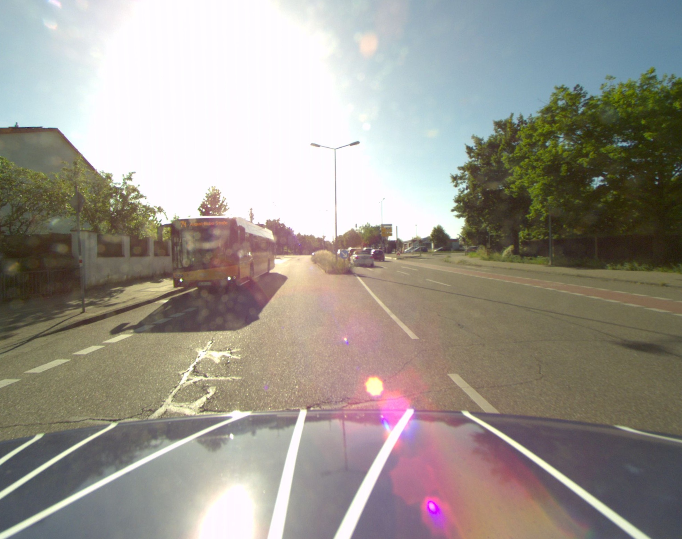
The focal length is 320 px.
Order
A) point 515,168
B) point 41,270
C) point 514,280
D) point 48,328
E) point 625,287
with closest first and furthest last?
point 48,328, point 41,270, point 625,287, point 514,280, point 515,168

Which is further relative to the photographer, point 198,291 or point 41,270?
point 198,291

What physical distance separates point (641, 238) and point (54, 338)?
2907 cm

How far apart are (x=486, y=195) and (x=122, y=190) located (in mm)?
27649

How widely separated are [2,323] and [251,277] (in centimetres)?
811

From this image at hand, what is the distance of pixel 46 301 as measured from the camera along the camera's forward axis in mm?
9441

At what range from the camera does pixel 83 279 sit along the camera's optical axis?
1107 centimetres

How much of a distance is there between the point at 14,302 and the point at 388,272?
58.8 feet

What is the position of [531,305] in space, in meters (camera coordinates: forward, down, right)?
(9.57, 0.98, 5.17)

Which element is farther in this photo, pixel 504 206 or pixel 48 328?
pixel 504 206

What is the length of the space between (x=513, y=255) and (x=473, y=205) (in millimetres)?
5740

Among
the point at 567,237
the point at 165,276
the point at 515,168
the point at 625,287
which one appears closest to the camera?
the point at 625,287

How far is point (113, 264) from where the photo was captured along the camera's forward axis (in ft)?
42.1

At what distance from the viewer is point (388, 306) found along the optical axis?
357 inches

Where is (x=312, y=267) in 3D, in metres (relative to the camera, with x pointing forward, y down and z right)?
(26.18, -0.20, -2.57)

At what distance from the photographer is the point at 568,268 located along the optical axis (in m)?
21.8

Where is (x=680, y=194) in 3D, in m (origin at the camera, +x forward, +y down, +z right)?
(22.49, -4.81, 21.06)

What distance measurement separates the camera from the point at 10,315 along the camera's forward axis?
7.47 metres

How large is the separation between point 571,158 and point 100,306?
2319cm

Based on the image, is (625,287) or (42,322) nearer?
(42,322)

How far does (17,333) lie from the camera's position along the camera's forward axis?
5.96 meters

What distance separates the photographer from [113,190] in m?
12.9

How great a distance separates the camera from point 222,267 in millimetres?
11075
